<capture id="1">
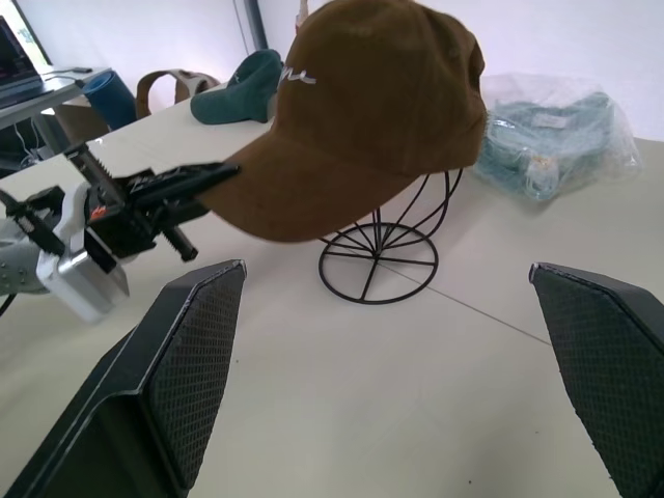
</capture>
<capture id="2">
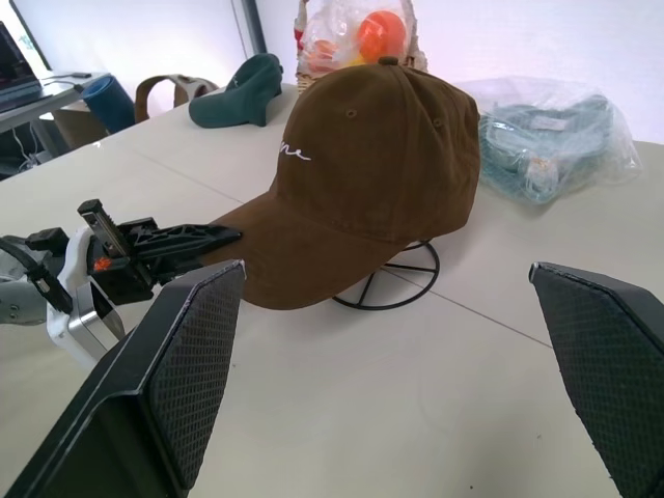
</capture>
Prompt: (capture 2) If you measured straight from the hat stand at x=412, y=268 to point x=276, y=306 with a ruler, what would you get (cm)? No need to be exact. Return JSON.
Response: {"result_cm": 18}

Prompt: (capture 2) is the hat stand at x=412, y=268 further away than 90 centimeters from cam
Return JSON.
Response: {"result": false}

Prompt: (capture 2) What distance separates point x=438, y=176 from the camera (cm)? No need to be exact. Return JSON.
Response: {"result_cm": 30}

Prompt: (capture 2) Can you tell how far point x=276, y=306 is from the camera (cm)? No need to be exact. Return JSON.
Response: {"result_cm": 28}

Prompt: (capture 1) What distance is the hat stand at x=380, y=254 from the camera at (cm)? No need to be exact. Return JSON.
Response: {"result_cm": 44}

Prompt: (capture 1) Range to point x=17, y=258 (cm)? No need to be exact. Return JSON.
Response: {"result_cm": 27}

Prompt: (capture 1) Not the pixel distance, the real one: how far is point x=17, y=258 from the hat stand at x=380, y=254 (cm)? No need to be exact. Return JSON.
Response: {"result_cm": 31}

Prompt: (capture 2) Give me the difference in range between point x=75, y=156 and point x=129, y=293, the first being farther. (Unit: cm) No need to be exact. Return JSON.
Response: {"result_cm": 53}

